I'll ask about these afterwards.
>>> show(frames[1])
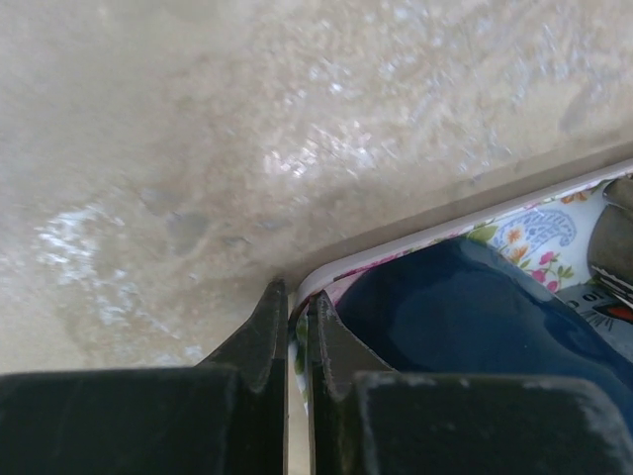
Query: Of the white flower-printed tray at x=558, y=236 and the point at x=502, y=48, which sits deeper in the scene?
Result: Looking at the white flower-printed tray at x=558, y=236 and the point at x=502, y=48, the one further back is the white flower-printed tray at x=558, y=236.
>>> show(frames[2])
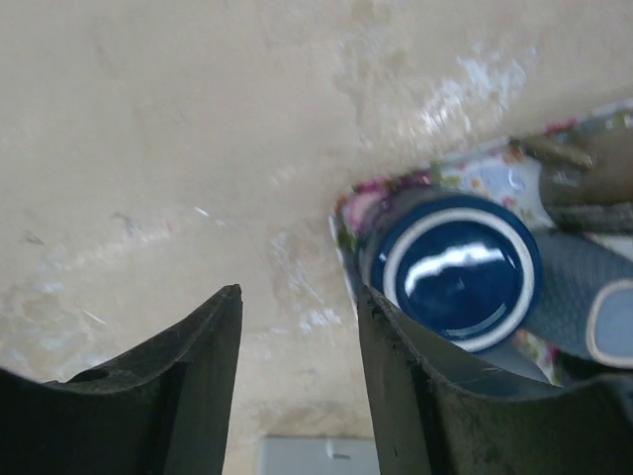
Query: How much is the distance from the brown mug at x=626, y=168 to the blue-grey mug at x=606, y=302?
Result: The distance separating the brown mug at x=626, y=168 and the blue-grey mug at x=606, y=302 is roughly 6.8 cm.
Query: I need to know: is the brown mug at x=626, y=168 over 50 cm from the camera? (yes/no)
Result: no
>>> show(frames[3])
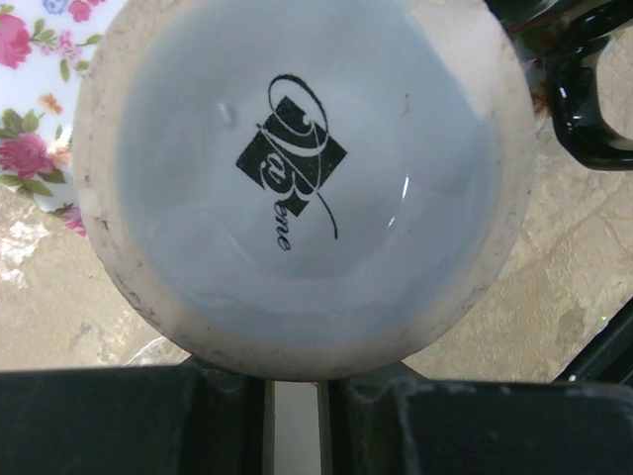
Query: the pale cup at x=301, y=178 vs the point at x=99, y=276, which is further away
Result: Of the pale cup at x=301, y=178 and the point at x=99, y=276, the one sitting further away is the point at x=99, y=276.
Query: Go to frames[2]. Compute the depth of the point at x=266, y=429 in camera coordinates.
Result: The camera sees the point at x=266, y=429 at a depth of 31.7 cm.
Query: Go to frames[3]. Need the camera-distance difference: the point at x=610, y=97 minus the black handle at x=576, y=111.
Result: The depth gap between the black handle at x=576, y=111 and the farther point at x=610, y=97 is 2.4 cm.
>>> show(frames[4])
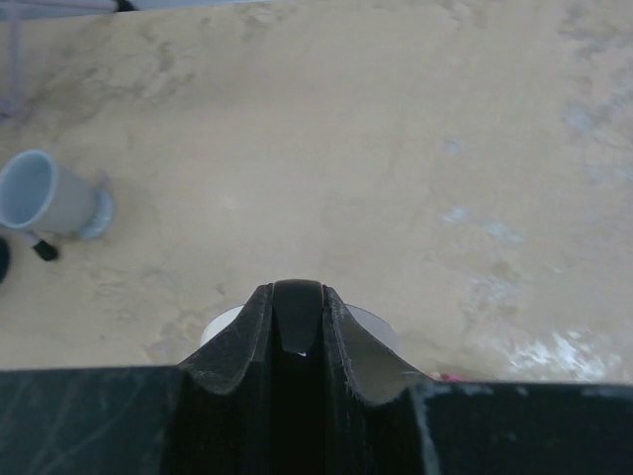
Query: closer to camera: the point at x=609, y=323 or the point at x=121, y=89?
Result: Between the point at x=609, y=323 and the point at x=121, y=89, the one more in the foreground is the point at x=609, y=323.
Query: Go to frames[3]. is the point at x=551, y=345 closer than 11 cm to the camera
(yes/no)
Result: no
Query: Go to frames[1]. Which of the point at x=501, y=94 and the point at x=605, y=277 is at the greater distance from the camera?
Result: Between the point at x=605, y=277 and the point at x=501, y=94, the one that lies farther from the camera is the point at x=605, y=277.
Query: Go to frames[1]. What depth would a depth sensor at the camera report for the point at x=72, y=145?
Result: The depth of the point at x=72, y=145 is 10.8 cm.
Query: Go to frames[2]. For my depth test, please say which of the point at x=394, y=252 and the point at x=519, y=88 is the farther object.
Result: Between the point at x=519, y=88 and the point at x=394, y=252, the one that lies farther from the camera is the point at x=519, y=88.
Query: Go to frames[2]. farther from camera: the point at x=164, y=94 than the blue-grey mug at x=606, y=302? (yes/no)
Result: yes
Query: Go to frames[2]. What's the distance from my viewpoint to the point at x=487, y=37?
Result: The depth of the point at x=487, y=37 is 26.9 cm.
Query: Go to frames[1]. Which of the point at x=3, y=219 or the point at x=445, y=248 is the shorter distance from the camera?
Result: Measured from the camera, the closer of the point at x=3, y=219 and the point at x=445, y=248 is the point at x=3, y=219.
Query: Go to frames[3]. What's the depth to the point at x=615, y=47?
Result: The estimated depth of the point at x=615, y=47 from the camera is 15.6 cm.
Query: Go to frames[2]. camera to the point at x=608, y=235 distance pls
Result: The point at x=608, y=235 sits 24.6 cm from the camera.
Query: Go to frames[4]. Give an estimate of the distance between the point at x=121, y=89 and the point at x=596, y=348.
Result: In the real scene, the point at x=121, y=89 and the point at x=596, y=348 are separated by 60.1 cm, point to point.
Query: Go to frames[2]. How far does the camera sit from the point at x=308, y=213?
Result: From the lens, the point at x=308, y=213 is about 28.9 cm away.
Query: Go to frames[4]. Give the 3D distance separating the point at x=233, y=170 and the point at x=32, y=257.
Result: Measured in 3D, the distance from the point at x=233, y=170 to the point at x=32, y=257 is 29.9 cm.
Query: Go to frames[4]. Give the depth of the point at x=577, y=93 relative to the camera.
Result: The camera sees the point at x=577, y=93 at a depth of 39.4 cm.
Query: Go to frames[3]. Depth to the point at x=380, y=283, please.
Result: The distance between the lens and the point at x=380, y=283 is 7.5 cm.
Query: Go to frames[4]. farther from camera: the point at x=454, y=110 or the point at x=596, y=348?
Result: Of the point at x=454, y=110 and the point at x=596, y=348, the one with the larger depth is the point at x=454, y=110.
